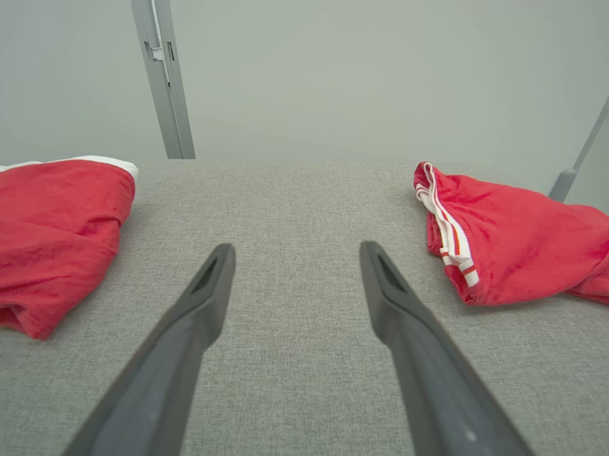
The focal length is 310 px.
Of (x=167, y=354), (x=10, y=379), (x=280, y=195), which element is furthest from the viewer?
(x=280, y=195)

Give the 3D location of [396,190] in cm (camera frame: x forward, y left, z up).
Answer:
(38.1, -11.0, 4.5)

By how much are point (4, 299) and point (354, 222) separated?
0.916ft

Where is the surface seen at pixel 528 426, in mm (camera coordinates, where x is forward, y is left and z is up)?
(175, -123, -110)

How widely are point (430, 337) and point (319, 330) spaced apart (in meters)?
0.15

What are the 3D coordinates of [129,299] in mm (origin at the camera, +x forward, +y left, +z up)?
(227, 131, -54)

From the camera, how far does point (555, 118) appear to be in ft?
2.32

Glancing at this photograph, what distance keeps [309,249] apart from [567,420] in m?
0.20

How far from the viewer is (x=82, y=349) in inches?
7.68

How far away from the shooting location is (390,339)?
83mm

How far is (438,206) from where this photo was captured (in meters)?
0.30

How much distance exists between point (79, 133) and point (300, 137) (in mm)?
548

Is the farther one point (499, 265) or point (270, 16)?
point (270, 16)

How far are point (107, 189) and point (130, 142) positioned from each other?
57.6 cm

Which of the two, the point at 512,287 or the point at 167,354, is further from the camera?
the point at 512,287

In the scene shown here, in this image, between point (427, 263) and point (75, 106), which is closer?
point (427, 263)

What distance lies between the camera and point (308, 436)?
0.17 metres

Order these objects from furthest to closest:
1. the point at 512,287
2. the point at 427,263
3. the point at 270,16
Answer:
the point at 270,16 → the point at 427,263 → the point at 512,287

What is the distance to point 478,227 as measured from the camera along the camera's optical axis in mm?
279

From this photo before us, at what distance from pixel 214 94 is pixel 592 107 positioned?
828 millimetres

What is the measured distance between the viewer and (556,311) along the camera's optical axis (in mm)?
240

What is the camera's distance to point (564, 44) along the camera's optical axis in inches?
24.78

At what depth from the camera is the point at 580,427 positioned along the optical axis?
175 mm
